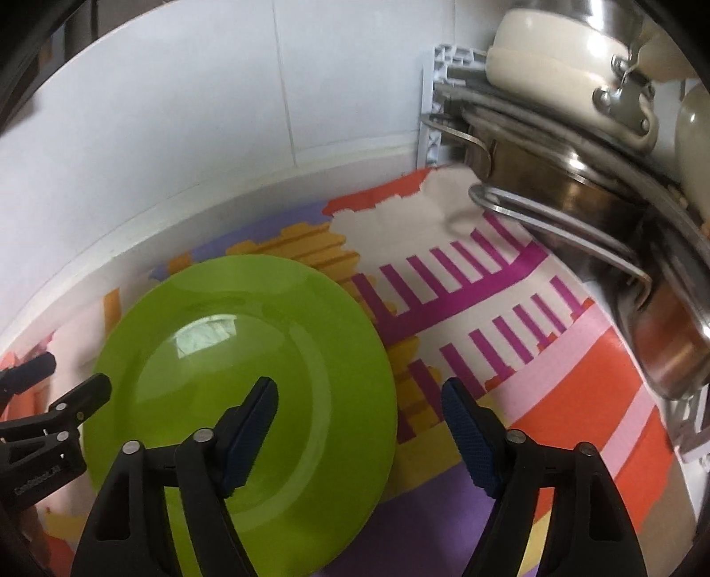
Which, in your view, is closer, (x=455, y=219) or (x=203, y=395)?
(x=203, y=395)

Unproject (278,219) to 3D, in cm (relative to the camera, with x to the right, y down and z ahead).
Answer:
(-7.4, -7.9, 23.4)

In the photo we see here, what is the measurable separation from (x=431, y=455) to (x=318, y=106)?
27.4 centimetres

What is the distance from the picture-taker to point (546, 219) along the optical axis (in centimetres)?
14.2

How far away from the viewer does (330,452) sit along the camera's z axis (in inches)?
4.57

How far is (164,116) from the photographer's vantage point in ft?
0.445

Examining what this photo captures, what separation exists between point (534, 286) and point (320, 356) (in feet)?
0.571

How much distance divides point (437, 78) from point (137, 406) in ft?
1.187

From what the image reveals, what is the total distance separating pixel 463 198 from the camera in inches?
8.44

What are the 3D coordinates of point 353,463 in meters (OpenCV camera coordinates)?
(-0.003, 0.072, 0.110)

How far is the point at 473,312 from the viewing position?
0.582 feet

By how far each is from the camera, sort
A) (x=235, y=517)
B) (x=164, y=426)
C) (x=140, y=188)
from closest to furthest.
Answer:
(x=235, y=517) < (x=164, y=426) < (x=140, y=188)

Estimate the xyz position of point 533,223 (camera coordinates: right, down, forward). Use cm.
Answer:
(10.5, -5.0, 13.7)

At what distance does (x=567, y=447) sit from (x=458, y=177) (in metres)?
0.226

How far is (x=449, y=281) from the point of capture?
0.195m

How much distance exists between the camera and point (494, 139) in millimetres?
160

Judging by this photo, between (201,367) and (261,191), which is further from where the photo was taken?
(261,191)

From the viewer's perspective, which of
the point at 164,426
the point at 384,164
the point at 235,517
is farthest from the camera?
the point at 384,164

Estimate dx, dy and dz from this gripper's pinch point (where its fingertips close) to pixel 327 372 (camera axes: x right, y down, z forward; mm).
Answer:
(-18, -1, 13)

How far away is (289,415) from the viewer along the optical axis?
0.442 ft

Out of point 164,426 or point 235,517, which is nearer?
point 235,517

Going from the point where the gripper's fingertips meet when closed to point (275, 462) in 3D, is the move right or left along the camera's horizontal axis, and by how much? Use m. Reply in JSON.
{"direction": "left", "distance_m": 0.044}

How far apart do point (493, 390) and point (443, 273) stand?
9.6cm

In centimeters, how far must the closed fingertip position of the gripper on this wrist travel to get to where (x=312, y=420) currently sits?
3.4

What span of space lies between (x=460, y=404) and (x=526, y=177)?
0.171m

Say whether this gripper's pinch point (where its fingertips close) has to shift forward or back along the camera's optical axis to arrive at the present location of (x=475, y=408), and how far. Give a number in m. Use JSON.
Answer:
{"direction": "back", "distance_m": 0.044}

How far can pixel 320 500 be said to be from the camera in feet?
0.331
